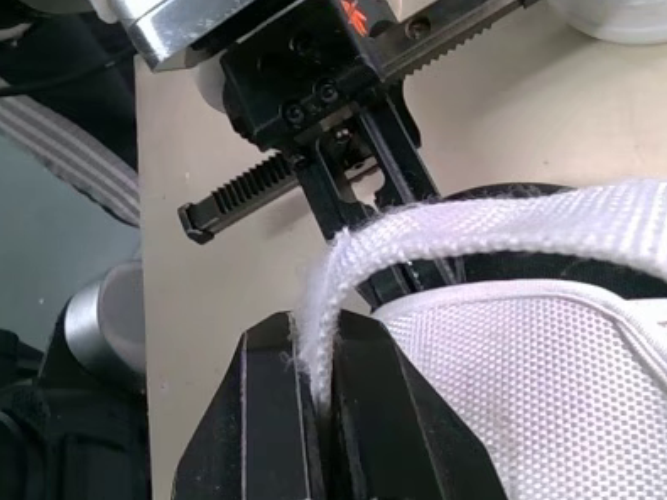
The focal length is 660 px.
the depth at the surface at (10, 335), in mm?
It's roughly 597 mm from the lens.
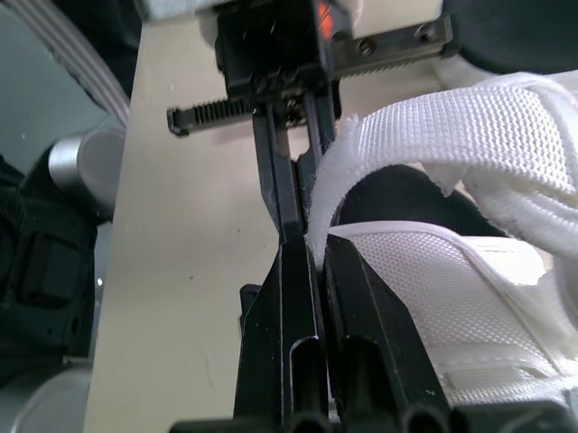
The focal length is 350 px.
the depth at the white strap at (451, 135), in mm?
It's roughly 68 mm from the lens.
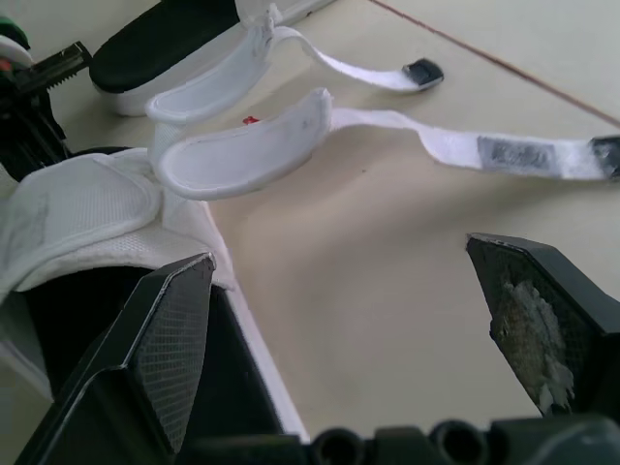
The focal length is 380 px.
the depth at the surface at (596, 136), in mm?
It's roughly 166 mm from the lens.
